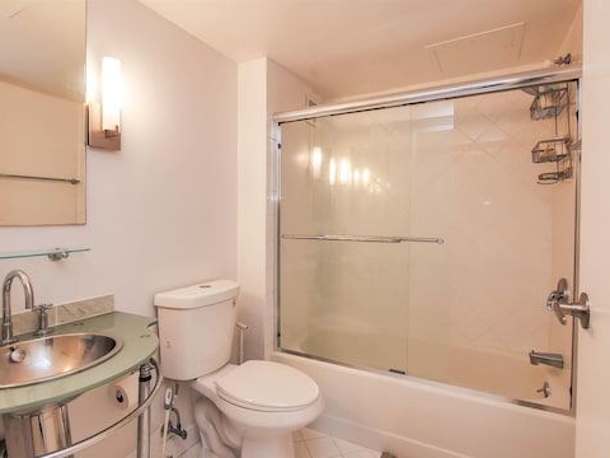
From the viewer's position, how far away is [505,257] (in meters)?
2.20

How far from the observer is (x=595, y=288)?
0.63 m

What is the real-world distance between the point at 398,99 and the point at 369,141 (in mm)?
533

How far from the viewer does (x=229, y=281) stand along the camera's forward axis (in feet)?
5.82

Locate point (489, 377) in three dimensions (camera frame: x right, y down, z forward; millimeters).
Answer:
(1176, 941, 2106)

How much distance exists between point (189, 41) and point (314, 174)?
1.09 m

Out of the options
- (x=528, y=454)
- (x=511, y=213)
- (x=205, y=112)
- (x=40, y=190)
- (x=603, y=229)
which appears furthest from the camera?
(x=511, y=213)

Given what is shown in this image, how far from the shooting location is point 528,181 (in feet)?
6.95

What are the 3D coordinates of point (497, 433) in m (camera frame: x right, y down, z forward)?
(0.83, 0.88, 1.43)

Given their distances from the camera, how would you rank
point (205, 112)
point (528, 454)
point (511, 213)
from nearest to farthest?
point (528, 454) → point (205, 112) → point (511, 213)

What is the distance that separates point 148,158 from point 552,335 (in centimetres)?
244

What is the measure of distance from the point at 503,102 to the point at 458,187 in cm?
61

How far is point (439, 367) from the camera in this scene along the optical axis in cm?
196

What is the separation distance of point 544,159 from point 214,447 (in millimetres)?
2199

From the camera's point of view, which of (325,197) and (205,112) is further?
(325,197)

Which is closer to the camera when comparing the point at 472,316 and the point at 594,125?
the point at 594,125

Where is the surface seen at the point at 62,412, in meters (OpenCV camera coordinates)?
(-0.66, 0.50, 0.92)

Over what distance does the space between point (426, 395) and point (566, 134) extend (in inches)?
56.9

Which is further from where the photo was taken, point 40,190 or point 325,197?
point 325,197

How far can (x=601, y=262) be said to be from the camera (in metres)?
0.60

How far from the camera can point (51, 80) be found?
3.89ft

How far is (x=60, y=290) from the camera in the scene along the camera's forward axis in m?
1.20

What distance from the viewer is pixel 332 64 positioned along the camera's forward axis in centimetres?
206
